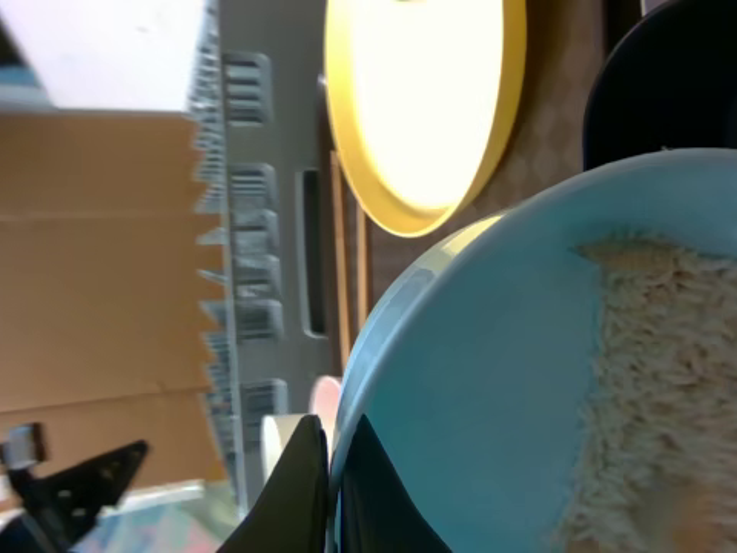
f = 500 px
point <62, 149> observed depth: 38.3 inches.
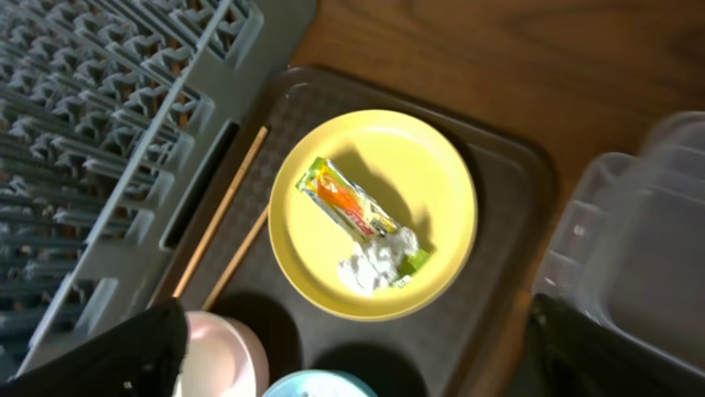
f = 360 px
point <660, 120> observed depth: 11.2 inches.
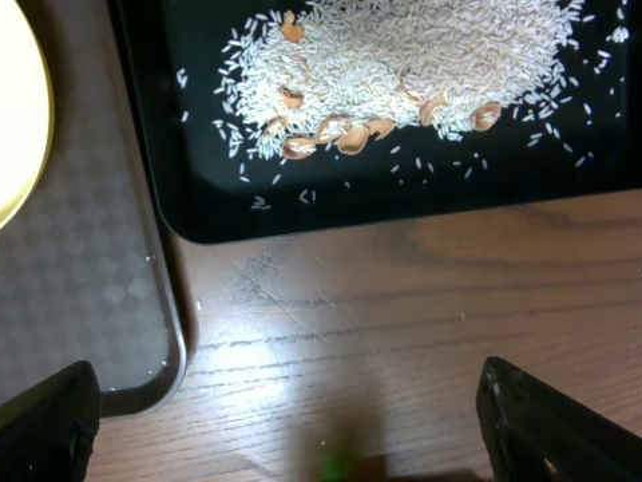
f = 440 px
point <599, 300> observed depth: 11.3 inches.
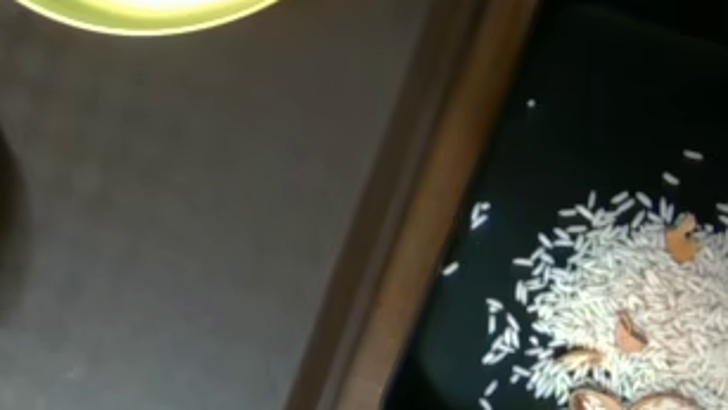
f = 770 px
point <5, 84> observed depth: 11.1 inches.
